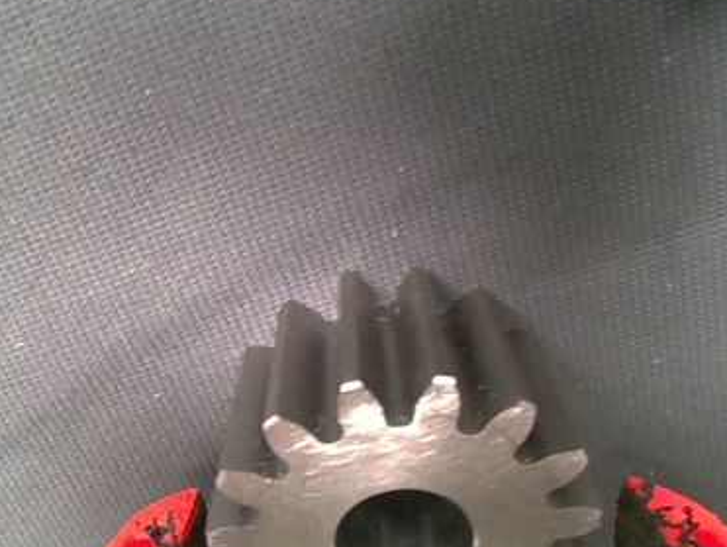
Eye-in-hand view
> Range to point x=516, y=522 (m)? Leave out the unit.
0.077
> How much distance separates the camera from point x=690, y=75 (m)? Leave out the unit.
0.083
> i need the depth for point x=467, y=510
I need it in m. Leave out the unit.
0.076
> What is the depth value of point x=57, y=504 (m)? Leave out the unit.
0.104
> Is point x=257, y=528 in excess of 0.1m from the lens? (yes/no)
no
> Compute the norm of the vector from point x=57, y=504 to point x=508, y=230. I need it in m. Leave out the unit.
0.072
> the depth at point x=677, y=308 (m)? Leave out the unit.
0.095
